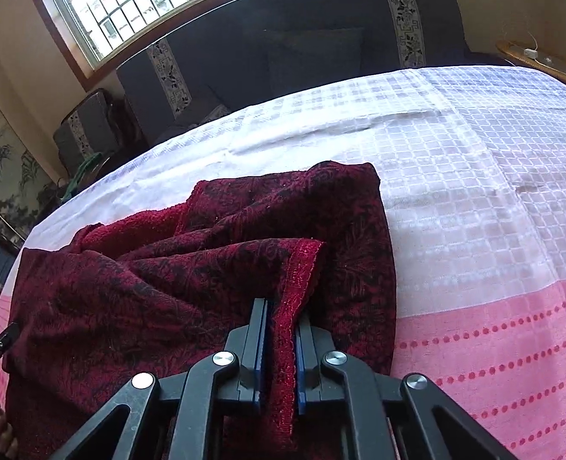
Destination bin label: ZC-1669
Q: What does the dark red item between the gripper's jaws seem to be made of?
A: It seems to be made of fabric.
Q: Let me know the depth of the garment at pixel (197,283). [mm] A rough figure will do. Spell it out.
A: one hundred eighteen millimetres
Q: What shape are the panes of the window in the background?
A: Rectangular
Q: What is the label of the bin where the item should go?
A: The destination bin label is ZC-1669.
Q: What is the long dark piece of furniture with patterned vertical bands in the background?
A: A sofa
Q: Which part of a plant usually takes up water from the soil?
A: The roots
